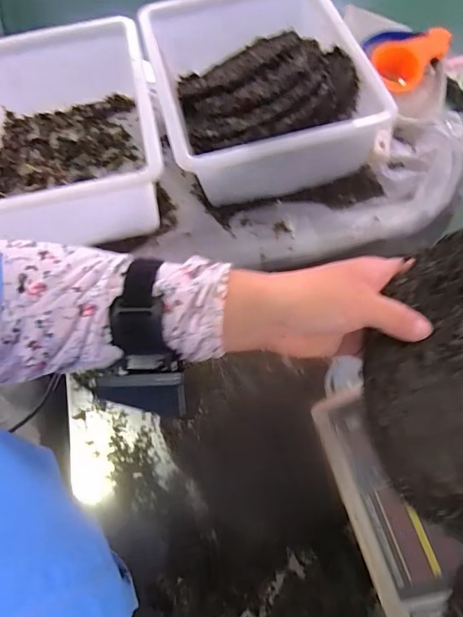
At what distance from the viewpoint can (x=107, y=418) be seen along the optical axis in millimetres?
697

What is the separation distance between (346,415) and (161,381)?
22.6 cm

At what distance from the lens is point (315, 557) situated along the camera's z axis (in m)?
0.565

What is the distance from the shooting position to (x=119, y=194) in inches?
20.74

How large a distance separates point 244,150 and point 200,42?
341 millimetres

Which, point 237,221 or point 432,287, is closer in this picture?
point 432,287

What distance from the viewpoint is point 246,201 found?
0.639m

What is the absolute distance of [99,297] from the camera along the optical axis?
29.1cm

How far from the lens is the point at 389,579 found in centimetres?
37.8

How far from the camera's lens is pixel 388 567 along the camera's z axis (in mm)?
381

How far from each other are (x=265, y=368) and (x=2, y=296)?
43.1 cm

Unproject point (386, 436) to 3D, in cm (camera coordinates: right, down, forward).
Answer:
(10.1, 8.2, 26.8)

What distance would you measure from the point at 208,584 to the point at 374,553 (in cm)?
28.4

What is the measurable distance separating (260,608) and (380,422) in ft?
1.408

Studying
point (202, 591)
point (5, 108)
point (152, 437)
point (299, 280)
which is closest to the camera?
point (299, 280)

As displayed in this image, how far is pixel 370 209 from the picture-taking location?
625mm

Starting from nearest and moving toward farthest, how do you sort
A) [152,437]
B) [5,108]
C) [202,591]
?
[202,591], [152,437], [5,108]

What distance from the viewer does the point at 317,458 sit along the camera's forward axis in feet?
1.992

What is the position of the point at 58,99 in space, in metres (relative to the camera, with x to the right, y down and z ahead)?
(-0.282, -0.345, 0.793)

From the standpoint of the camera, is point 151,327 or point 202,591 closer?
point 151,327

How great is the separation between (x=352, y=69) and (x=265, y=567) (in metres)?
0.692

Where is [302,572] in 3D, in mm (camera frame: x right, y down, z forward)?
(99, 355, 562)
